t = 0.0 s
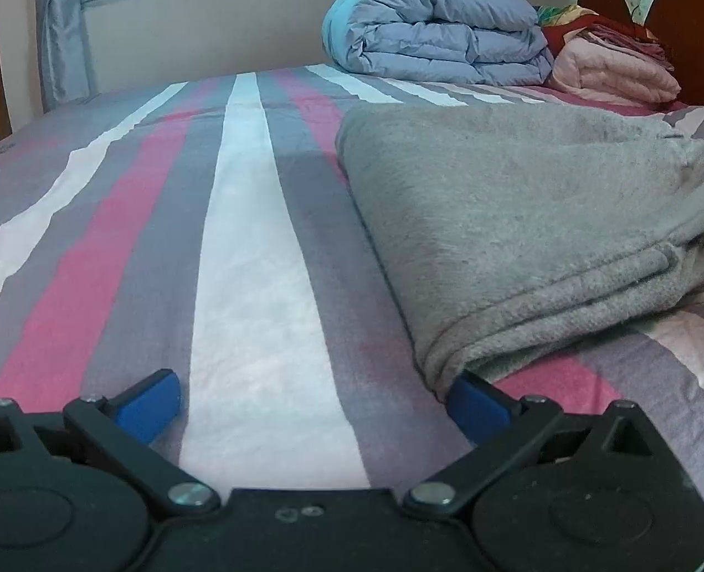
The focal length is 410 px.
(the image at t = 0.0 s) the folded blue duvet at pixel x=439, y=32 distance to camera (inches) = 31.9
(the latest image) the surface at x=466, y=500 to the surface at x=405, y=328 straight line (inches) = 4.2
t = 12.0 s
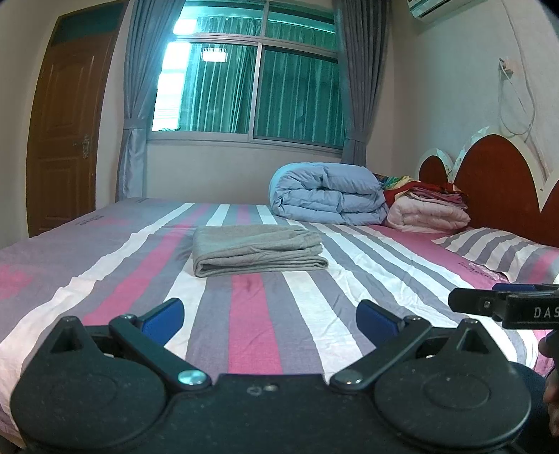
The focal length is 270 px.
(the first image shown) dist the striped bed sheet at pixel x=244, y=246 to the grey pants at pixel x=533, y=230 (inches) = 6.0
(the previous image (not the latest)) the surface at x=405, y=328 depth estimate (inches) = 6.6
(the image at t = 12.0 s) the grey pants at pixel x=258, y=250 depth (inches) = 20.9
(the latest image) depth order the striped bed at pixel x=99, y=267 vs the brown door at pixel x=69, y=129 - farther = brown door
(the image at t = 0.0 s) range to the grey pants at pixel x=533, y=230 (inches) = 6.5
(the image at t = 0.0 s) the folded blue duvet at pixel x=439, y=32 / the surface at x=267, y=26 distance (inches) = 36.8
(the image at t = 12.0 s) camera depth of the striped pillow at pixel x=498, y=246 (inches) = 28.8
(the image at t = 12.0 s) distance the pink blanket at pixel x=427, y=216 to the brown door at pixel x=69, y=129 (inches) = 100.7
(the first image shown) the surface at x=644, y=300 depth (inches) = 5.7
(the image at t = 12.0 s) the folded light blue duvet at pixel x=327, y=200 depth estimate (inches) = 46.1
